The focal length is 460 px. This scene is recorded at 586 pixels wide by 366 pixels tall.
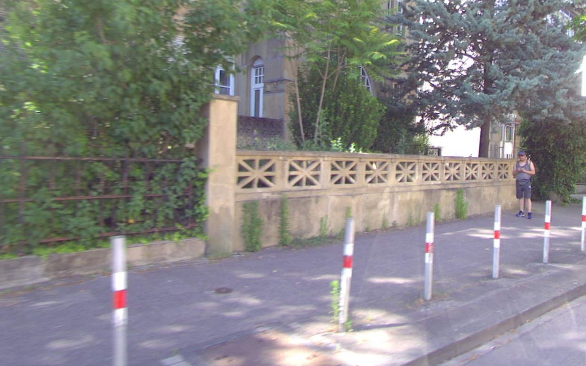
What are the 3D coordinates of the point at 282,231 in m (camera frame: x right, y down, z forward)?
(-0.14, 0.69, 6.98)

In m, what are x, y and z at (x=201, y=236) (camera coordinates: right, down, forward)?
(-1.16, 0.66, 6.08)

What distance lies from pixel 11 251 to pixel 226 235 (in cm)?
237

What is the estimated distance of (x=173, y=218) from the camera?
6073mm

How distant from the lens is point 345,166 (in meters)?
7.90

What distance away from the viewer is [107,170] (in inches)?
224

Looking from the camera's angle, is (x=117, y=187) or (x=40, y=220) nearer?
(x=40, y=220)

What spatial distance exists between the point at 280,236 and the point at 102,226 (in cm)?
247

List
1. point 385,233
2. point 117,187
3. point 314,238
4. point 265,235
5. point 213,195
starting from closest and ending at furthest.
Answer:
1. point 117,187
2. point 213,195
3. point 265,235
4. point 314,238
5. point 385,233

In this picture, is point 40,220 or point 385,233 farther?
point 385,233

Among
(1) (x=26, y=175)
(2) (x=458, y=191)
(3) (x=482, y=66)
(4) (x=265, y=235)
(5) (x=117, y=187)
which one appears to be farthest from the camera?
(3) (x=482, y=66)

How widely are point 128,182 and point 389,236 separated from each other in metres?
4.33

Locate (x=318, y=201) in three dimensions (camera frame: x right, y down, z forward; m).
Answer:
(0.42, 0.28, 7.49)

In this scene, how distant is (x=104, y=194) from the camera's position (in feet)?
18.5

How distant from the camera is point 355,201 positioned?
8064mm

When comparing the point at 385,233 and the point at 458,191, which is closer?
the point at 385,233

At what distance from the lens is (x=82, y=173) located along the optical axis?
526 centimetres

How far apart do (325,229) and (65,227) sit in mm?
3856

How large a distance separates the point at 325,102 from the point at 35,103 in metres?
5.89

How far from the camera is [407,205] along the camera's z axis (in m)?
9.13

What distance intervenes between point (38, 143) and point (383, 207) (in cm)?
559

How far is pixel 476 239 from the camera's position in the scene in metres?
7.92

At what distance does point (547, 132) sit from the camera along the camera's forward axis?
14628 mm
